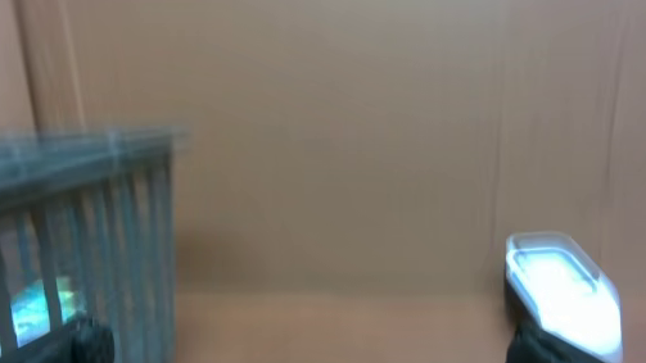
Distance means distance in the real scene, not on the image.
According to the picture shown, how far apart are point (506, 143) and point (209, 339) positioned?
1.597ft

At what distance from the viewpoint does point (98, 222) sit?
289 millimetres

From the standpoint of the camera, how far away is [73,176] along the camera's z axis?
0.857ft

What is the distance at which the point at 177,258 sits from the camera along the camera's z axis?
0.699 metres

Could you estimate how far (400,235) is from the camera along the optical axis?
641mm

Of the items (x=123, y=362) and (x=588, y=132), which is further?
(x=588, y=132)

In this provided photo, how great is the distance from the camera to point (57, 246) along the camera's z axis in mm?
247

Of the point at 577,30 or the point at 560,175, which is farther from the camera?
the point at 560,175

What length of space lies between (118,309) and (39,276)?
97mm

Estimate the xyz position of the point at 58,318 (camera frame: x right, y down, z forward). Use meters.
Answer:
(-0.165, 0.086, 0.249)

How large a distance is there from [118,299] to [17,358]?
28.0 cm

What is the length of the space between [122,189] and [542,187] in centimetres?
54.5

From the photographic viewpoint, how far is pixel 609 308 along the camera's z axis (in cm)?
46.7

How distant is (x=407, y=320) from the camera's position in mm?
569

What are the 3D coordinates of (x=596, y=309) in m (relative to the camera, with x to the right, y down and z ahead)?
(0.302, 0.142, 0.466)

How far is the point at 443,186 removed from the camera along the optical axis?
61.8 centimetres

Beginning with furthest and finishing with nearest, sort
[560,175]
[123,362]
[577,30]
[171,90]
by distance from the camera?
[171,90], [560,175], [577,30], [123,362]

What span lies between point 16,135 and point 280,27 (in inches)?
19.06

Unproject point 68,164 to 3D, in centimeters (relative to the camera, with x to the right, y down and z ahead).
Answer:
(-16.0, -1.1, 25.5)

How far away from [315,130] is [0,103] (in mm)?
511

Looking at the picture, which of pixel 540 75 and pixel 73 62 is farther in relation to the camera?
pixel 73 62

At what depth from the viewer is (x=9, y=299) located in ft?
0.697

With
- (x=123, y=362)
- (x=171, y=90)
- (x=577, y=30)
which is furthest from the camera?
(x=171, y=90)
